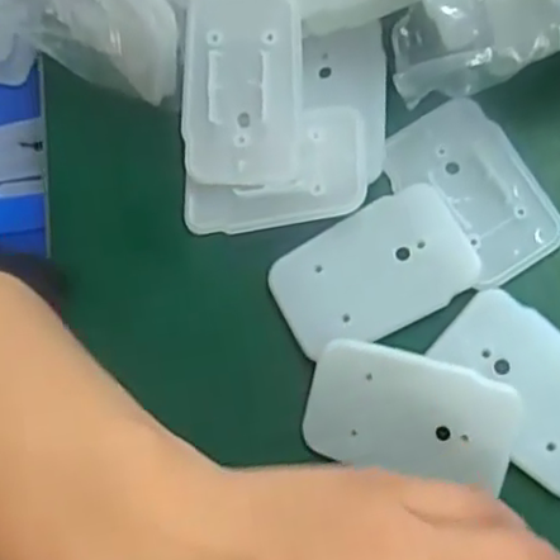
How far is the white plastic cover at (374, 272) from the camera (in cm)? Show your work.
Edge pixels: (288, 326), (461, 227)
Real size ≈ 7.1 cm
Apparent size = sqrt((461 - 288)^2 + (326 - 227)^2) = 199 px
Focal length ≈ 810 px
Distance from the camera = focal length * real size / apparent size = 810 * 7.1 / 199 = 28.9 cm
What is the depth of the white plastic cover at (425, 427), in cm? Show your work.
Edge pixels: (309, 392), (513, 440)
Real size ≈ 7.0 cm
Apparent size = sqrt((513 - 309)^2 + (440 - 392)^2) = 210 px
Distance from the camera = focal length * real size / apparent size = 810 * 7.0 / 210 = 27.0 cm
